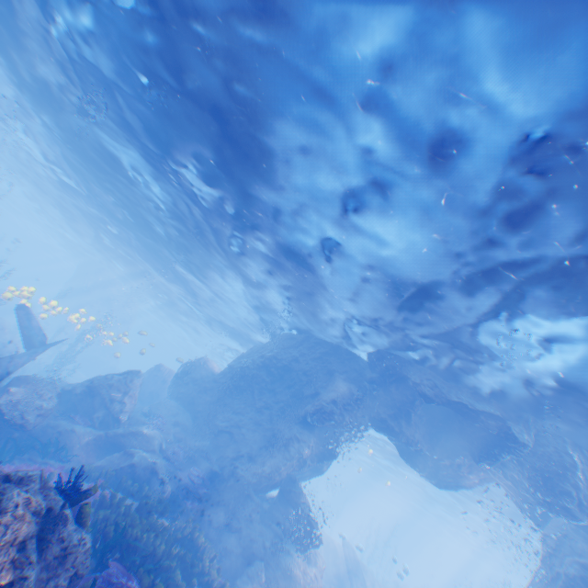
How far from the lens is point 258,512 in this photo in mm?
14773

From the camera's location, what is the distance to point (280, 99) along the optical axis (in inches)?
312

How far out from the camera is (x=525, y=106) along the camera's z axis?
536cm

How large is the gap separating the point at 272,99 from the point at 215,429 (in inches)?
676

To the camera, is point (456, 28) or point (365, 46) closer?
point (456, 28)

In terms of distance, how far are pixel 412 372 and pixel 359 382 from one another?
3.39 metres

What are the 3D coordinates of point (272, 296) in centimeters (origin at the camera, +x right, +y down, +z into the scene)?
(-132, 14, 1797)

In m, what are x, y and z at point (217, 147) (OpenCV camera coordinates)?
(-2.80, -5.34, 10.72)

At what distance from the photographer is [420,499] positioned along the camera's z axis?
1722 inches

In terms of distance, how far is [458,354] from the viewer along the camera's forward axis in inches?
472

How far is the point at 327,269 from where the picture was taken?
41.5 feet

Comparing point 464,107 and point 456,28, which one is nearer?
point 456,28

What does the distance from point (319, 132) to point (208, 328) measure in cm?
3115

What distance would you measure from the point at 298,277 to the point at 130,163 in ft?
34.9

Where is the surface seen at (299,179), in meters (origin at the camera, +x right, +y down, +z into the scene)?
(0.20, -3.77, 9.68)

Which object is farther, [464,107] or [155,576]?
[155,576]

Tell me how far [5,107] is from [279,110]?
73.3 ft

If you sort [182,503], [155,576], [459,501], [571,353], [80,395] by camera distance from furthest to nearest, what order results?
[459,501] > [80,395] > [182,503] > [571,353] > [155,576]

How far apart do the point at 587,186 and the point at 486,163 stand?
1827 mm

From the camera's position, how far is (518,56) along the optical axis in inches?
195

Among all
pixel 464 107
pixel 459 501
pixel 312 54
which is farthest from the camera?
pixel 459 501

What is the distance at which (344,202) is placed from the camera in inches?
368

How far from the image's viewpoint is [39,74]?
540 inches
